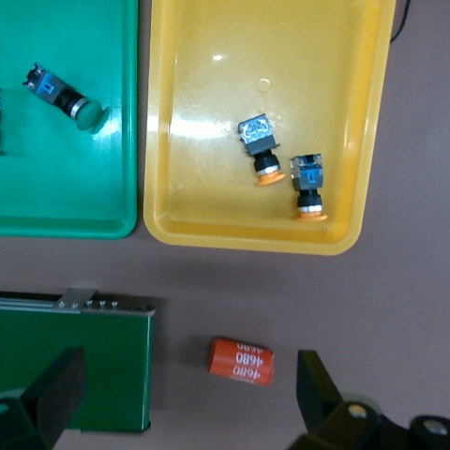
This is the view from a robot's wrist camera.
How wide must the gripper open to fit around the orange cylinder? (Unit: mm)
=> 47mm.
Next: overall length of the orange cylinder. (Unit: mm)
=> 81mm.
How far does the orange cylinder lie from the point of view of this shot? (Unit: mm)
=> 460mm.
